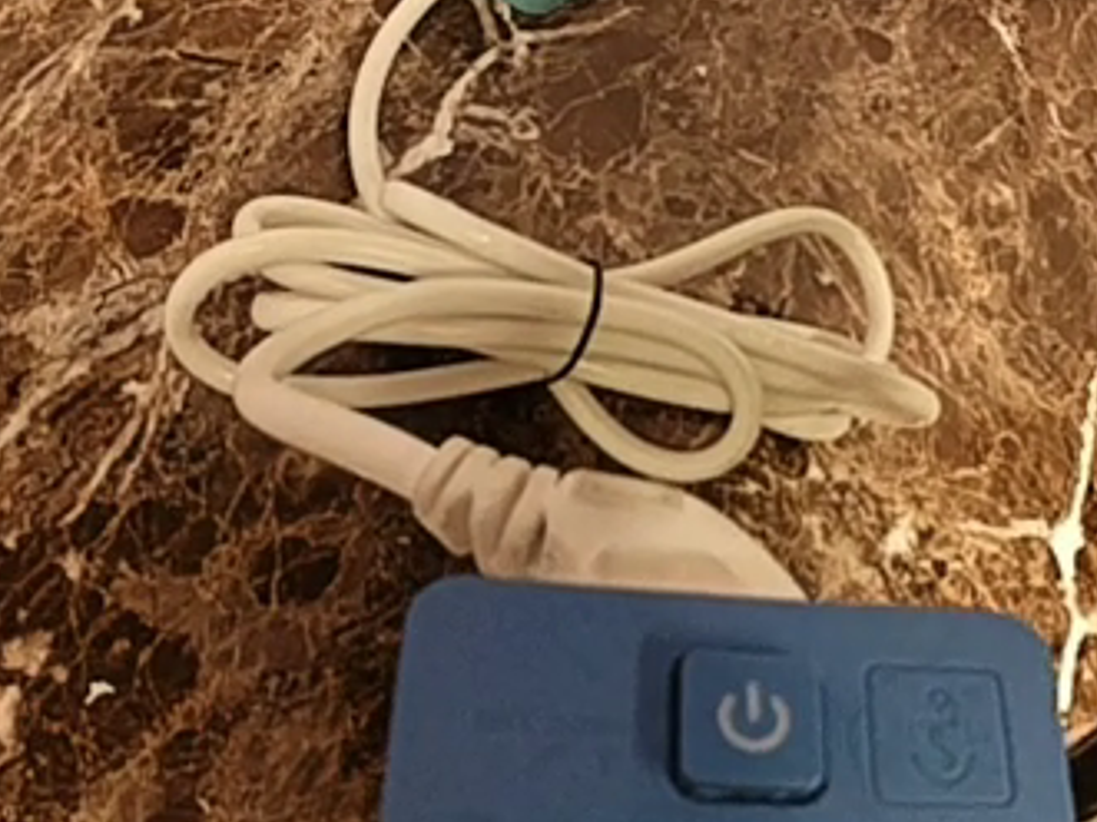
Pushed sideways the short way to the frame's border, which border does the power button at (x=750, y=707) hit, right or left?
right
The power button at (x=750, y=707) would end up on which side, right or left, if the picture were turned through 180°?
left
